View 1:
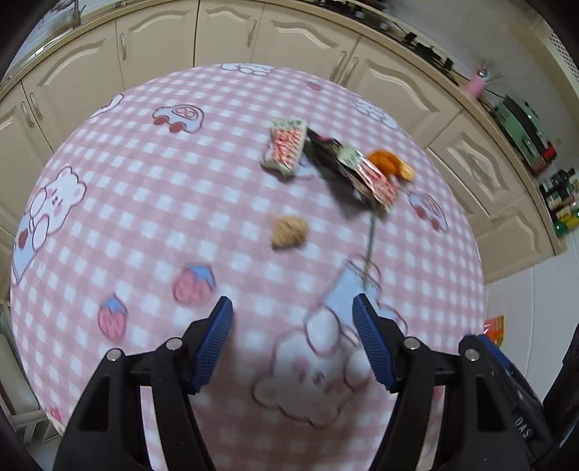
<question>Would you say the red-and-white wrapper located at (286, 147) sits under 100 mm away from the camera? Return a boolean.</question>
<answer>false</answer>
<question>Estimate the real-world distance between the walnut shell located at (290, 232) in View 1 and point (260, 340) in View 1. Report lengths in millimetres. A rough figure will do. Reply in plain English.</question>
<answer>Between the walnut shell located at (290, 232) in View 1 and point (260, 340) in View 1, the distance is 75 mm.</answer>
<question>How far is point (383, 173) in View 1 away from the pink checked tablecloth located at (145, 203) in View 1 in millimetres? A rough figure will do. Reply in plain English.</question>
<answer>A straight line from point (383, 173) in View 1 to the pink checked tablecloth located at (145, 203) in View 1 would be 212 mm long.</answer>
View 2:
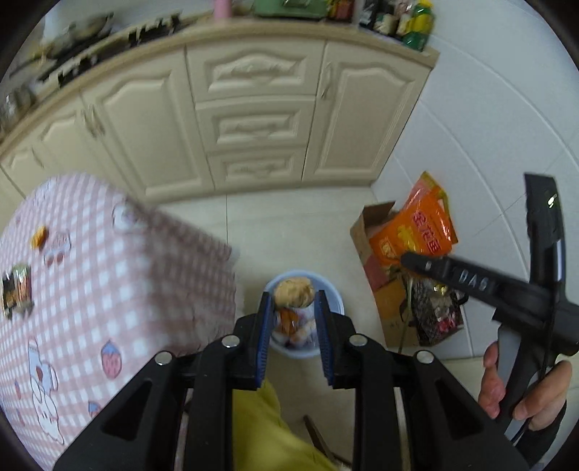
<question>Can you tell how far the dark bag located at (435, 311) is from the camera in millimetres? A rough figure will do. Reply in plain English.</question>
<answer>From the look of it, the dark bag located at (435, 311) is 586 mm from the camera.</answer>
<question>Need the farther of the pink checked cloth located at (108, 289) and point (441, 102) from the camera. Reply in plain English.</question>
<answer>Given the pink checked cloth located at (108, 289) and point (441, 102), the farther one from the lens is point (441, 102).</answer>
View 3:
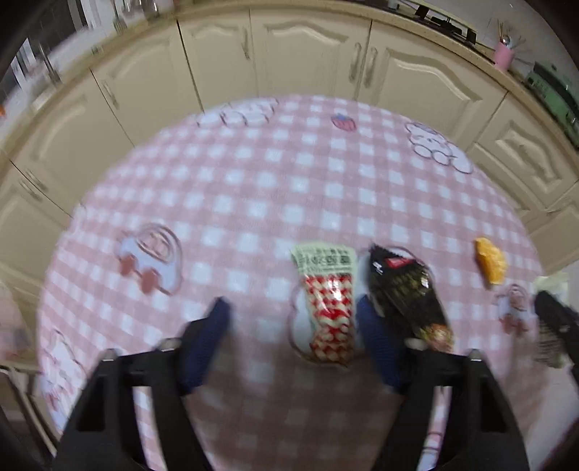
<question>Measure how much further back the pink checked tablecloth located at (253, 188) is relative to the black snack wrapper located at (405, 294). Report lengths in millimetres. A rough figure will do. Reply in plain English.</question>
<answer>The distance from the camera to the pink checked tablecloth located at (253, 188) exceeds that to the black snack wrapper located at (405, 294) by 44 mm.</answer>
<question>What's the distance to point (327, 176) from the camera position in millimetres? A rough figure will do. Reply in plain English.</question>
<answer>The camera depth at point (327, 176) is 153 mm.</answer>
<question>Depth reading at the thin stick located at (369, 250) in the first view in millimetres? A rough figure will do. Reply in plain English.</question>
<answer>The photo places the thin stick located at (369, 250) in the first view at a depth of 181 mm.</answer>
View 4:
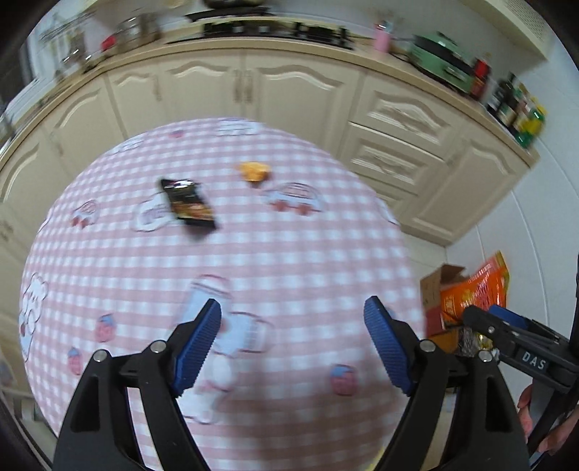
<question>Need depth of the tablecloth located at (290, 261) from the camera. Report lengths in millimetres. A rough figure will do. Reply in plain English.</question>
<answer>The camera sees the tablecloth located at (290, 261) at a depth of 212 mm.</answer>
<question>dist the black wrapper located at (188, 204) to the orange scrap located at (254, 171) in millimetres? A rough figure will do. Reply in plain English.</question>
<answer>The distance separating the black wrapper located at (188, 204) and the orange scrap located at (254, 171) is roughly 87 mm.</answer>
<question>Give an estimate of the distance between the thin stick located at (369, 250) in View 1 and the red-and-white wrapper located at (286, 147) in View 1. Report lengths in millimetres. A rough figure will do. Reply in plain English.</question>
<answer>The real-world distance between the thin stick located at (369, 250) in View 1 and the red-and-white wrapper located at (286, 147) in View 1 is approximately 112 mm.</answer>
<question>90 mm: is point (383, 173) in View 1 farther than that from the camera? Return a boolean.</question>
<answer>true</answer>
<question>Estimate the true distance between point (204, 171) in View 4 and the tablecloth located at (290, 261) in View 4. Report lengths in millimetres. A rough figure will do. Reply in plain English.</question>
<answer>Point (204, 171) in View 4 and the tablecloth located at (290, 261) in View 4 sit about 162 mm from each other.</answer>
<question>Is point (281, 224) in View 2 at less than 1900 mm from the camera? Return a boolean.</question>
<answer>true</answer>
